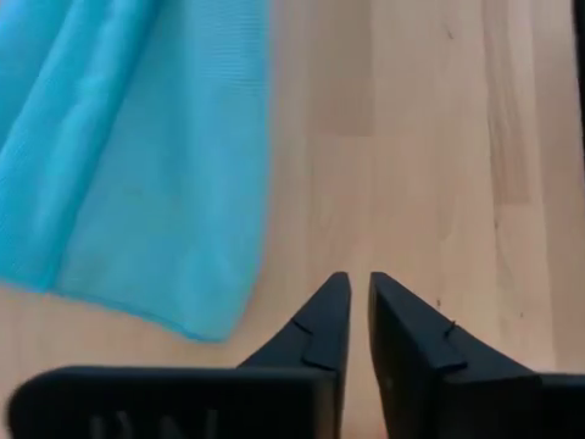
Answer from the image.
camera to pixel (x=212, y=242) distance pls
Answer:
23.9 centimeters or so.
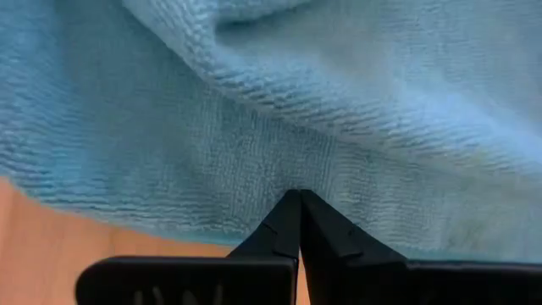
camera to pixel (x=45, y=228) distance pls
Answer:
9.5 centimeters or so.
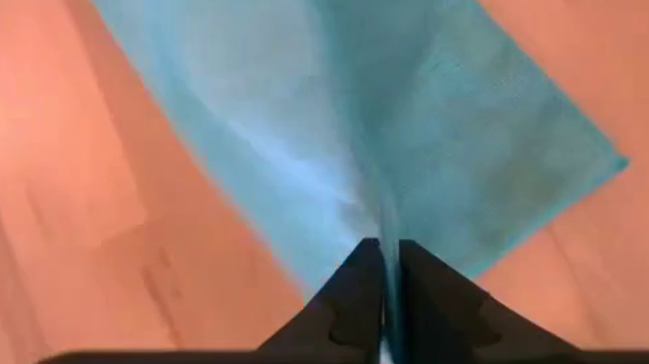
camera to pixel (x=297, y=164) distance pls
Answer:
21.8 centimeters or so.
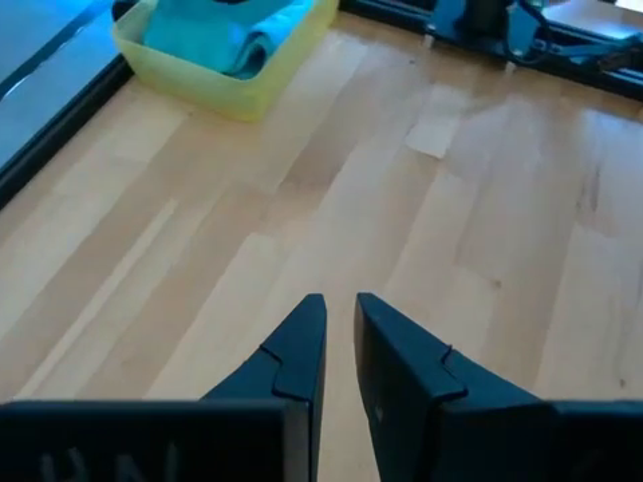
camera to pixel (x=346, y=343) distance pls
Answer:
37.4 centimeters or so.
